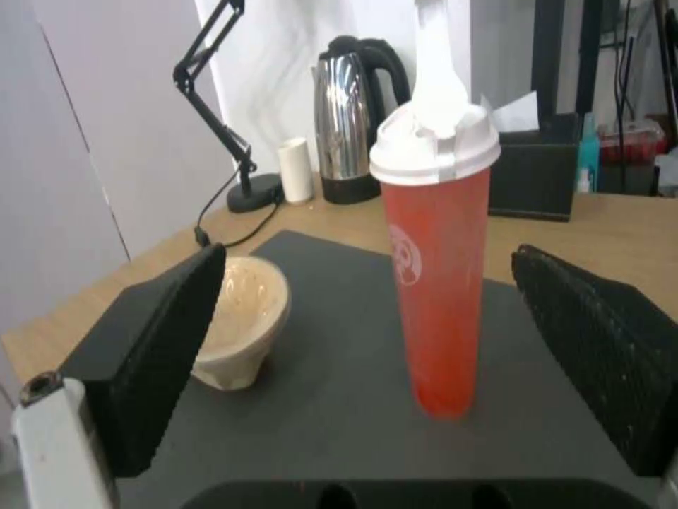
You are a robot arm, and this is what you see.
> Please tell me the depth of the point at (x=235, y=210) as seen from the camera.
Maybe 81.2 centimetres.
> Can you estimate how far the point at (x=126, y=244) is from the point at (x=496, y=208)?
Just about 110.2 centimetres.
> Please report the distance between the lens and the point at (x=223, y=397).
I'd say 36.6 centimetres.
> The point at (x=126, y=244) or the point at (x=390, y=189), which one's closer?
The point at (x=390, y=189) is the nearer one.
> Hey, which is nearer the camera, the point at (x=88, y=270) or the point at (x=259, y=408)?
That would be the point at (x=259, y=408).
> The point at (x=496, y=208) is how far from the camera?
The depth is 55.3 centimetres.
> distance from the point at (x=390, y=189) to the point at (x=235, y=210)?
Somewhere around 64.5 centimetres.
